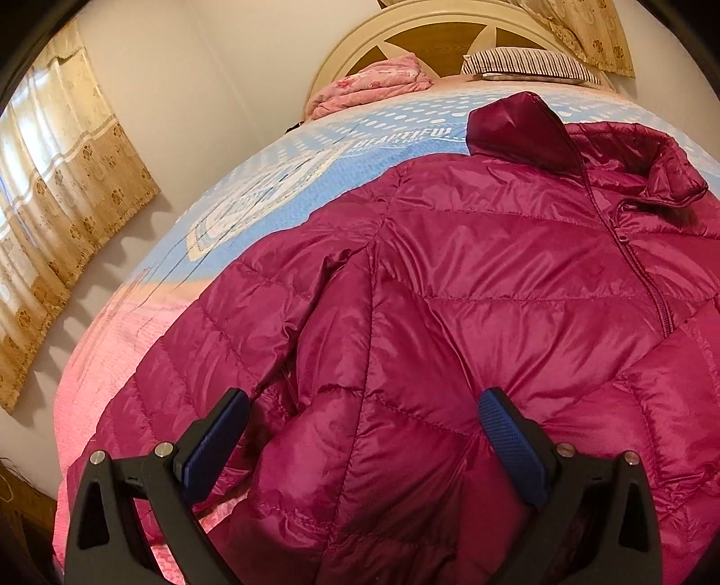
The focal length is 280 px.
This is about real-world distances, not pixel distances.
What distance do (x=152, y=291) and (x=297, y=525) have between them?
15.44 inches

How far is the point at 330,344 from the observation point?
0.096 meters

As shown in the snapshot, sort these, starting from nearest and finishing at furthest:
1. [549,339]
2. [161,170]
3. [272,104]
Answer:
[549,339]
[161,170]
[272,104]

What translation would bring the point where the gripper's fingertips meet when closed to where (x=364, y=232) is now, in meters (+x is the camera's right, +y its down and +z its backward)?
(0.002, -0.074, -0.009)

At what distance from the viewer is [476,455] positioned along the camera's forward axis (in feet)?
0.267

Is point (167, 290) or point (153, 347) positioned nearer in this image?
point (153, 347)

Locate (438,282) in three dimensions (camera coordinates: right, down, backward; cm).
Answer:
(3.3, -1.2, -11.8)

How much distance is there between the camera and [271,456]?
80 mm

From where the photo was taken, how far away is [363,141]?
1.325 ft

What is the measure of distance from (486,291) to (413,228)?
49 mm

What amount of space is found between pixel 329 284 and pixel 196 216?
0.565 metres

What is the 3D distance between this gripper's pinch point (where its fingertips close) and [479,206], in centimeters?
11.4

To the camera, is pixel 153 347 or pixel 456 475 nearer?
pixel 456 475

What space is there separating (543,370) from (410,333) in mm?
53

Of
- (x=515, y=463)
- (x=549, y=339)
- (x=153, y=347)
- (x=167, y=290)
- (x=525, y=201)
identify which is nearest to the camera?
(x=515, y=463)

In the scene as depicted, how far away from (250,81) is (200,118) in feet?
1.472

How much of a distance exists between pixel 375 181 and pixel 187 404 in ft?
0.630

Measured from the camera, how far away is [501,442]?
3.01 inches

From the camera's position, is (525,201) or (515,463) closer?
(515,463)

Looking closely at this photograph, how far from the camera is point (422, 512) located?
0.229 ft

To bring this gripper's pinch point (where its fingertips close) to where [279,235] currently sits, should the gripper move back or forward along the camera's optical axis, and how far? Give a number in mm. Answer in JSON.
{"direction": "forward", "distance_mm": 46}

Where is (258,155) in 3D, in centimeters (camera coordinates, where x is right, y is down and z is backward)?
(-36.4, -54.3, -82.4)

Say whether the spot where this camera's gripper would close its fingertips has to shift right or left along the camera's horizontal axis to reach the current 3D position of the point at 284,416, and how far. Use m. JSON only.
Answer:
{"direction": "left", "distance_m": 0.031}

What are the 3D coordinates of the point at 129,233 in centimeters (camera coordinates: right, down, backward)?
(-119.9, -39.1, -102.4)

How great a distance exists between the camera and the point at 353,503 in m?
0.068

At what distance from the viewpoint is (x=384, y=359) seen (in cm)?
9.1

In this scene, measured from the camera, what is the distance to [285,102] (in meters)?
1.426
